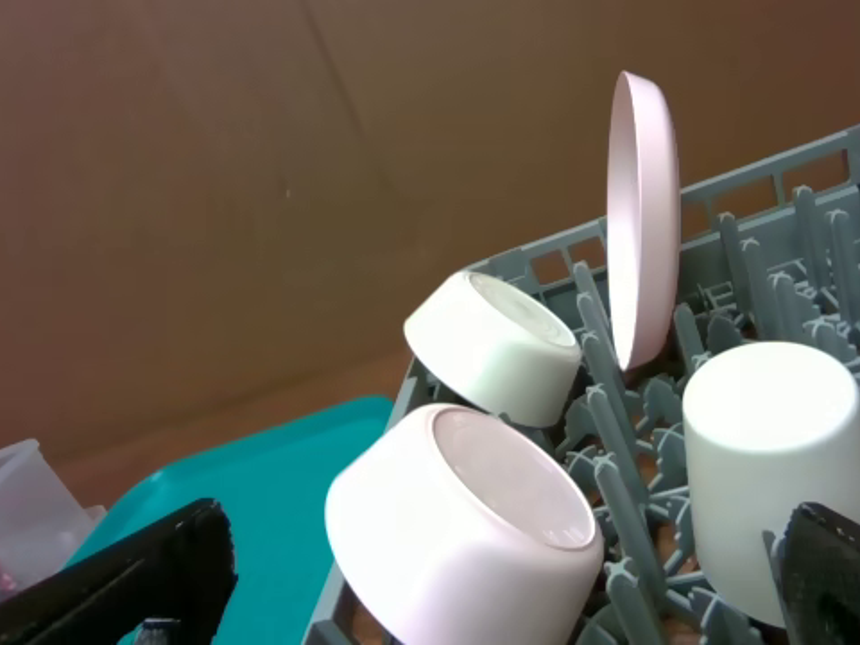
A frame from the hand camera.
**Question:** Report the depth value at the white bowl at x=493, y=343.
A. 56 cm B. 32 cm
**Answer:** B.

